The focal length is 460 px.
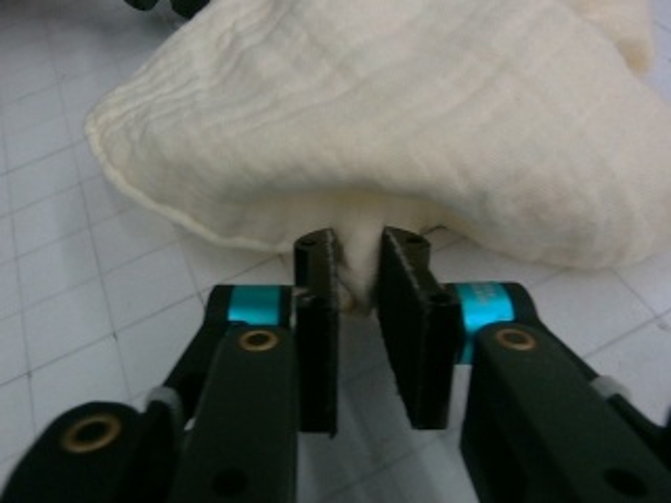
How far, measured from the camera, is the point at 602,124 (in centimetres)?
8.7

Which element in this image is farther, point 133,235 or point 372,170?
point 133,235

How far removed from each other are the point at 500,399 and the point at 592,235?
4.4 cm

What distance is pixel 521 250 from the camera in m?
0.101

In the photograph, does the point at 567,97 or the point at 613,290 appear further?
the point at 613,290

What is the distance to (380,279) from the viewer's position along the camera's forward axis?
97mm

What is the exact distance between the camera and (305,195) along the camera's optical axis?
0.098 m

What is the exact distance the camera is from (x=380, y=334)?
0.101 meters

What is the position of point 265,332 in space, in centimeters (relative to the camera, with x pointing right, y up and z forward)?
(-1.1, -1.2, 7.0)

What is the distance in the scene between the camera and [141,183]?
111 millimetres

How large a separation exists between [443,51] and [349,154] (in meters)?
0.042

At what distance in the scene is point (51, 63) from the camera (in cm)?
18.4

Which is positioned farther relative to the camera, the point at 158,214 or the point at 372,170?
the point at 158,214

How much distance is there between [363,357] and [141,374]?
5.5 cm

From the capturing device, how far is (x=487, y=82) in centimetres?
10.4

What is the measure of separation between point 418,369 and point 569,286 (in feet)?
0.175

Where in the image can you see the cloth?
[412, 126]

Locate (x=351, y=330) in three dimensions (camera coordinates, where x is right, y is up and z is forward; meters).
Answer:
(0.003, -0.016, 0.095)
